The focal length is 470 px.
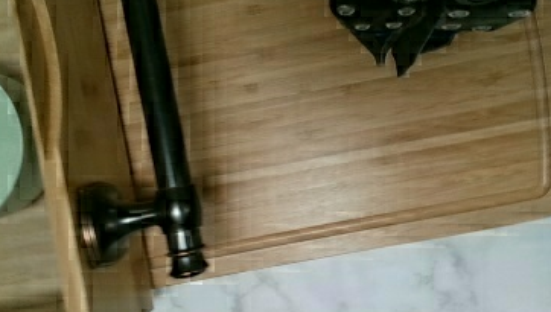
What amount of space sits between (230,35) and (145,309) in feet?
0.697

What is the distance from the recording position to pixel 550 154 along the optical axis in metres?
0.338

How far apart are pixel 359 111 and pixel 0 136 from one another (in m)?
0.270

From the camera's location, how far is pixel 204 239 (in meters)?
0.369

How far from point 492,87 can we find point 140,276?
0.964ft

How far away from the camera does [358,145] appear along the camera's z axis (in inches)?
13.91

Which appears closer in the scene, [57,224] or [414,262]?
[57,224]

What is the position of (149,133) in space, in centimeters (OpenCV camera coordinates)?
(-7.8, -1.4, 29.7)

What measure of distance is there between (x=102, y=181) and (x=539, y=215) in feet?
1.014

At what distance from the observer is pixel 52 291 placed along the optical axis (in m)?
0.367

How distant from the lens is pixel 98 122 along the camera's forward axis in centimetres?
32.9

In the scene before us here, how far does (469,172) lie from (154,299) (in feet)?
0.876

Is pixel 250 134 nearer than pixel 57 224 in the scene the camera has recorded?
No

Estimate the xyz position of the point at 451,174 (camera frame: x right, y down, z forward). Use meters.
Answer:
(0.132, 0.014, 0.346)

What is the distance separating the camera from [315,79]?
1.171 feet

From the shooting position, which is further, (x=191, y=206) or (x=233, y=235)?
(x=233, y=235)

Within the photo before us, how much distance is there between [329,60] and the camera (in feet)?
1.166

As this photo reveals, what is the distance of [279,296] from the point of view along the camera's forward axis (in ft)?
1.243

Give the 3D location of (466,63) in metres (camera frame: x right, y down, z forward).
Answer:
(0.143, -0.069, 0.343)

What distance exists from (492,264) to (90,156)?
11.95 inches

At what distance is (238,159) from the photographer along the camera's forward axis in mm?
364
